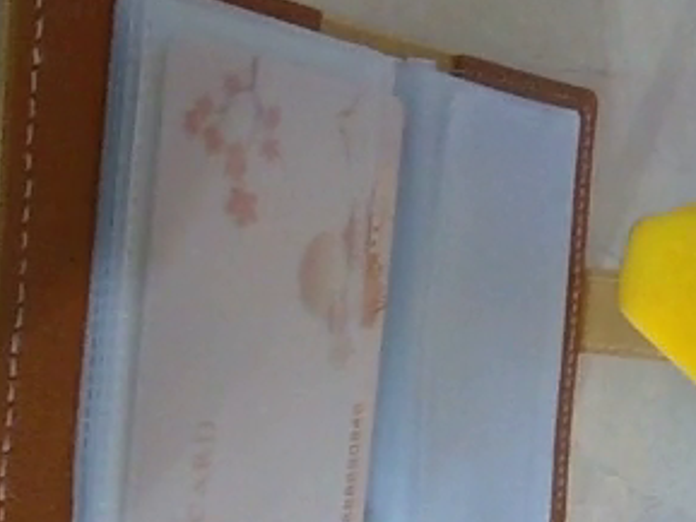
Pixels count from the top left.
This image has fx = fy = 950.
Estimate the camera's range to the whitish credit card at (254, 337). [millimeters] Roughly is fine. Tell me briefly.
131 mm, roughly.
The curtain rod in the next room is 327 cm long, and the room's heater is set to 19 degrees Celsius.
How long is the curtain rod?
The curtain rod is 327 cm long.
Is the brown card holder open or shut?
The brown card holder is open.
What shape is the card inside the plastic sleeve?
Rectangular with rounded corners
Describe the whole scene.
A brown holder with pale stitching lies on a light surface, showing its clear plastic sleeves. A pale card with a pinkish flower design sits in one of the sleeves. Part of a bright yellow object shows at the right edge.
